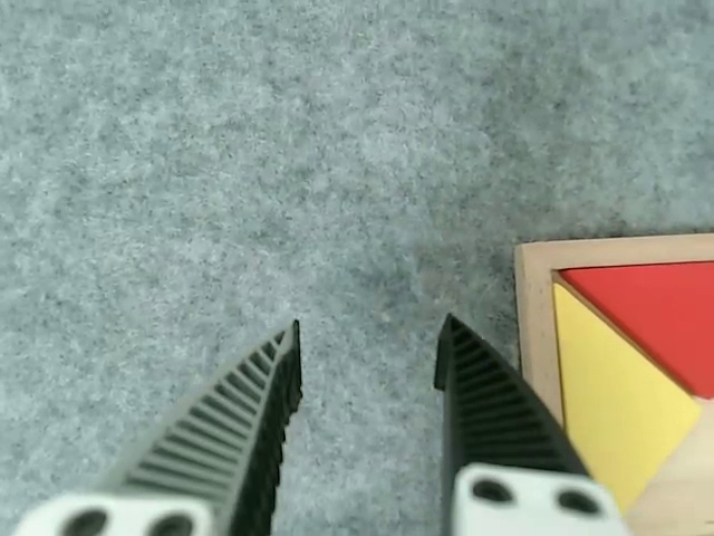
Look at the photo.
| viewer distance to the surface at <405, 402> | 18.2 cm. |
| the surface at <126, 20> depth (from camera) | 18.5 cm. |
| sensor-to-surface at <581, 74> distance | 19.2 cm. |
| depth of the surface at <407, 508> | 18.0 cm. |
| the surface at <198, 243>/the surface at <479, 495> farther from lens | The surface at <198, 243>. |
